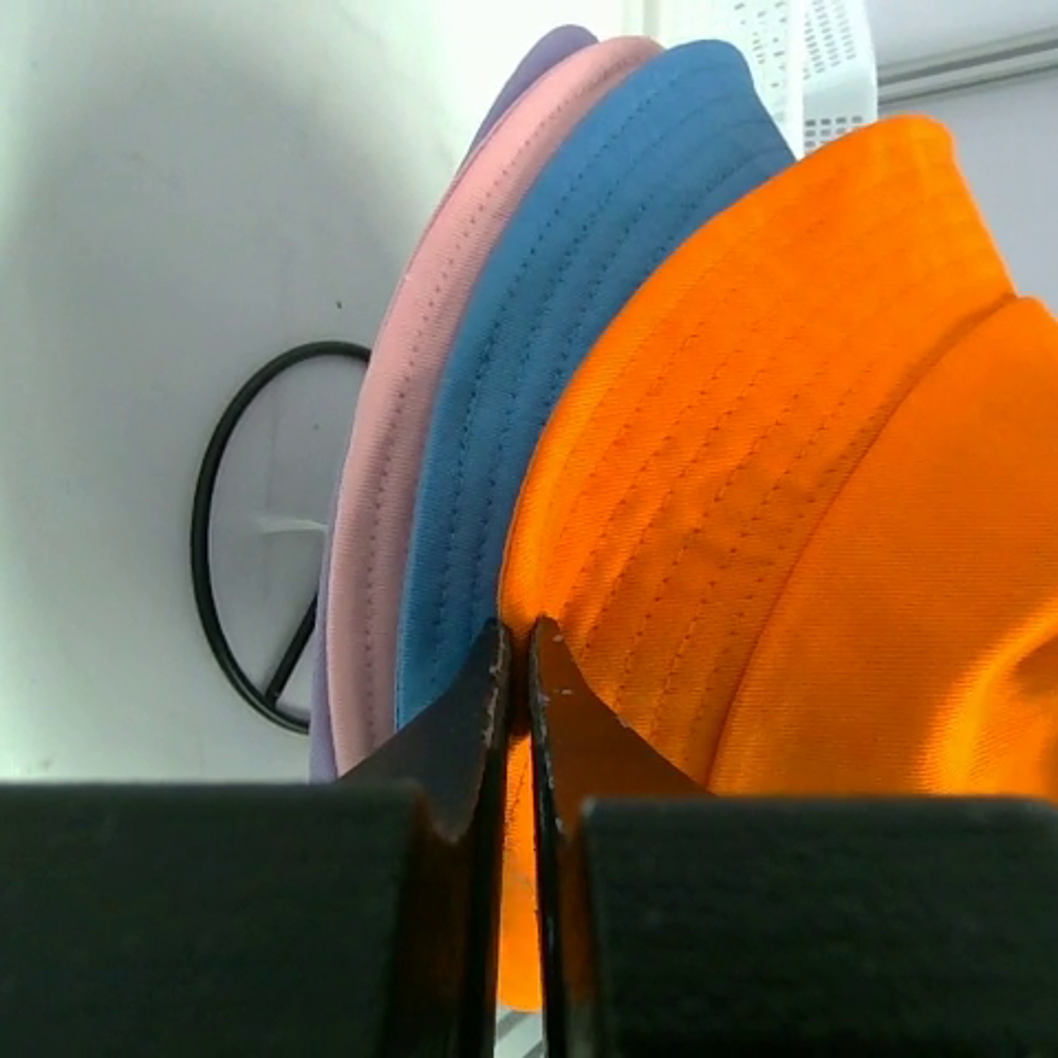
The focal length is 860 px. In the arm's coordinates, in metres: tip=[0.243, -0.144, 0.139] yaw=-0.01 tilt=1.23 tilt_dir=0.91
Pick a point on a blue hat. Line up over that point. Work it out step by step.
Blue hat: pixel (679, 142)
Going straight down, the gripper lands at: (58, 599)
Error right in the picture ~ 0.038 m
Error up in the picture ~ 0.094 m
Picture right, in the arm's axes = (cos(yaw), sin(yaw)) = (cos(-0.01), sin(-0.01)) = (1.000, -0.010)
Picture up, in the arm's axes = (-sin(yaw), cos(yaw)) = (0.010, 1.000)
Move = error right * picture right + error up * picture up = 0.038 * (1.000, -0.010) + 0.094 * (0.010, 1.000) = (0.039, 0.094) m
Target = tip + move = (0.243, -0.144) + (0.039, 0.094) = (0.282, -0.050) m
Length of the move = sqrt(0.039**2 + 0.094**2) = 0.102 m
Lined up before moving (within 0.02 m)? 0.102 >= 0.02, so no
